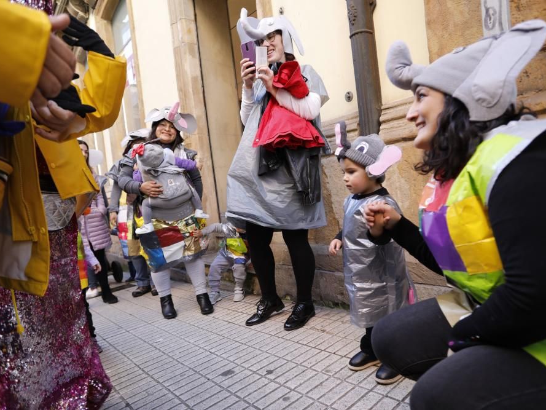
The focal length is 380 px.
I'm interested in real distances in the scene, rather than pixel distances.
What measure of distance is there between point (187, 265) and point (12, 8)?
312cm

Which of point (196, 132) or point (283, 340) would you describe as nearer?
point (283, 340)

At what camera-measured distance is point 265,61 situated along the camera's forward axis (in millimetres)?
2597

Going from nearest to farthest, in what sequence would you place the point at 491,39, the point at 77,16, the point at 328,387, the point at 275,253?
1. the point at 491,39
2. the point at 328,387
3. the point at 275,253
4. the point at 77,16

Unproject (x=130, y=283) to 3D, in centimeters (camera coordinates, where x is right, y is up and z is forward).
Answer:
(-218, -120, 586)

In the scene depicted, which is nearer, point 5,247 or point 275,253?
point 5,247

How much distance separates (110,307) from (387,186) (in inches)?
138

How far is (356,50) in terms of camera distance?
281 centimetres

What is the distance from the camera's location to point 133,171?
146 inches

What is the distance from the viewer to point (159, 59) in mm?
5939

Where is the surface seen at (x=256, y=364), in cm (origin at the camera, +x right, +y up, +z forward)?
(-10, -100, 238)

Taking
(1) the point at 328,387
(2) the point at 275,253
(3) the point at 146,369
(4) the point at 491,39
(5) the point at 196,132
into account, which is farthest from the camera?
(5) the point at 196,132

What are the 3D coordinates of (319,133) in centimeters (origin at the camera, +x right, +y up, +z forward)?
(34, 52, 277)

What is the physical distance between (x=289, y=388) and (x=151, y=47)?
5.76 metres

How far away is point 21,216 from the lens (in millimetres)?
1149

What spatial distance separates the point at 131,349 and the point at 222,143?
3.14m

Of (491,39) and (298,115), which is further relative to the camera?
(298,115)

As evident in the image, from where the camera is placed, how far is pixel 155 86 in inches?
243

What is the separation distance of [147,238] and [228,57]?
3373 mm

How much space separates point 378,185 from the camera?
7.15 ft

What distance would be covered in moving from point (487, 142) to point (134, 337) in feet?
10.4

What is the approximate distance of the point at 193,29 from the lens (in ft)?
17.2

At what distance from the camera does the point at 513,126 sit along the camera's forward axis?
39.1 inches
